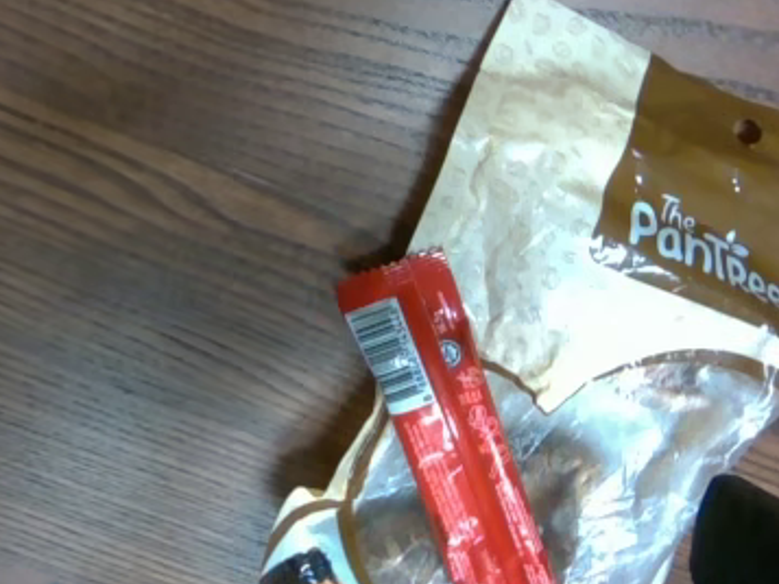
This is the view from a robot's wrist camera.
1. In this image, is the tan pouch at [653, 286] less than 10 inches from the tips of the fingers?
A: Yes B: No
A
